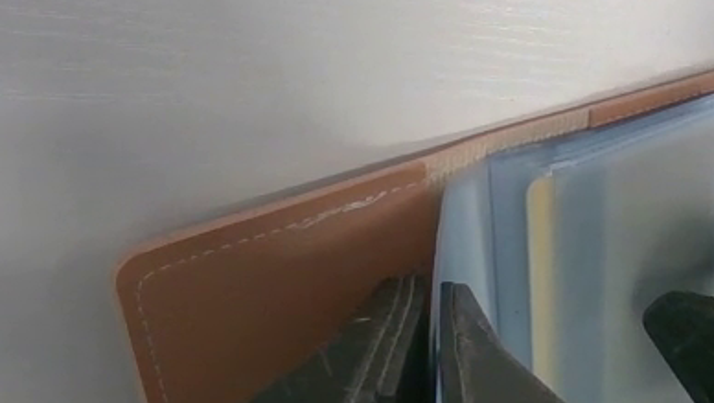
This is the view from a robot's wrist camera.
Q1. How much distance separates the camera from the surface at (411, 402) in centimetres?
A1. 12.1 centimetres

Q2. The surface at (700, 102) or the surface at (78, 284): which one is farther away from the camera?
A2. The surface at (700, 102)

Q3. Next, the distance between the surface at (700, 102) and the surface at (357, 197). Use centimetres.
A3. 8.9 centimetres

